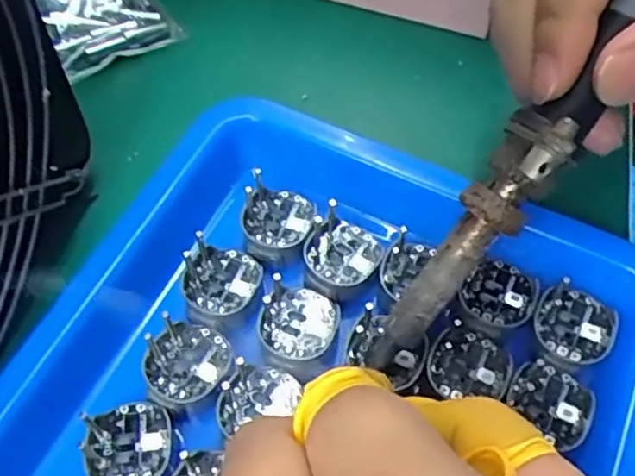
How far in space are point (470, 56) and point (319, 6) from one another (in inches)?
2.89

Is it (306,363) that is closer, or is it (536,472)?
(536,472)

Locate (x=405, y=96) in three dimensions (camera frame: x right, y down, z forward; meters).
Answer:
(0.038, -0.061, 0.290)

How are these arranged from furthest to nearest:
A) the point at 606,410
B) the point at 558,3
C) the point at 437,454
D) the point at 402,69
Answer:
the point at 402,69 > the point at 606,410 > the point at 558,3 > the point at 437,454

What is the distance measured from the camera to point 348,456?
12.1cm

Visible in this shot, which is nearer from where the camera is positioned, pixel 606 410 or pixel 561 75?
pixel 561 75

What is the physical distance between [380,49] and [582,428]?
17.9cm

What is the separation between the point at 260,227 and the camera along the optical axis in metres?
0.241

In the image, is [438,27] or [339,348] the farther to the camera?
[438,27]

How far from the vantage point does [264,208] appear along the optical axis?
0.800ft

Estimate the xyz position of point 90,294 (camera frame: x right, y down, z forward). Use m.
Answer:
(-0.073, 0.018, 0.216)

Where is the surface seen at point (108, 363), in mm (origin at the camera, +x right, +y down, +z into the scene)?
(-71, 43, 228)

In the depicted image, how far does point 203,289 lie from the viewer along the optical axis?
0.228m

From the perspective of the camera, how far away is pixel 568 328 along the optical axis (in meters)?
0.222

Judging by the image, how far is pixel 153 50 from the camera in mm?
295

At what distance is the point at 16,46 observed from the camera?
0.624ft

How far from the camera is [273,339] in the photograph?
0.220 metres

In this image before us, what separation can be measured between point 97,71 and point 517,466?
23.3 centimetres

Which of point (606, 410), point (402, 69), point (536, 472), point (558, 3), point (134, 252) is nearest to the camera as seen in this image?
point (536, 472)

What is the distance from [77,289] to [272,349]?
0.066 meters

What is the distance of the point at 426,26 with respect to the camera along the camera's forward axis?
30.3cm

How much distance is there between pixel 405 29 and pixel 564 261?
0.449ft

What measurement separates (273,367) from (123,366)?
56 mm
